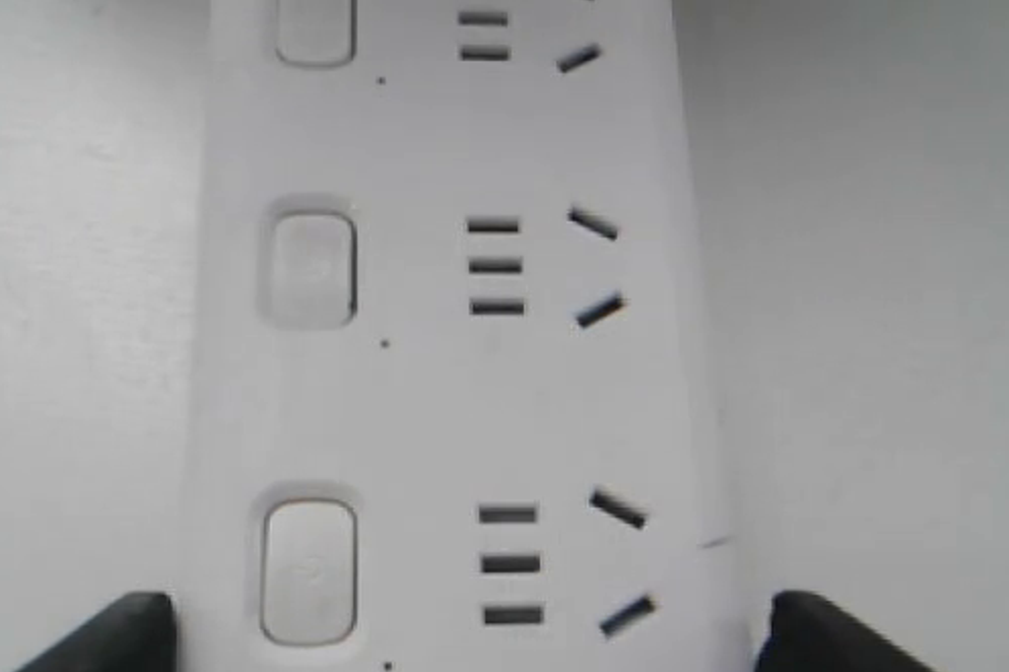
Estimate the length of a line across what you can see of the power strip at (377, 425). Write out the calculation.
Physical size: about 7.1 cm
Edges: (193, 425), (715, 425)
Size in the image = 715 - 193 = 522 px
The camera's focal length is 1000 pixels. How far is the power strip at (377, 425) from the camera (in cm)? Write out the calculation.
Depth = focal length * physical size / size in the image = 1000 * 7.1 / 522 = 13.6 cm
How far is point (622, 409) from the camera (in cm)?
13.6
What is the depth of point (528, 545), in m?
0.13
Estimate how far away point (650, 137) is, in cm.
15.3
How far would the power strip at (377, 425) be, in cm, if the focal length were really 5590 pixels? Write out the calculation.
Depth = focal length * physical size / size in the image = 5590 * 7.1 / 522 = 76.0 cm
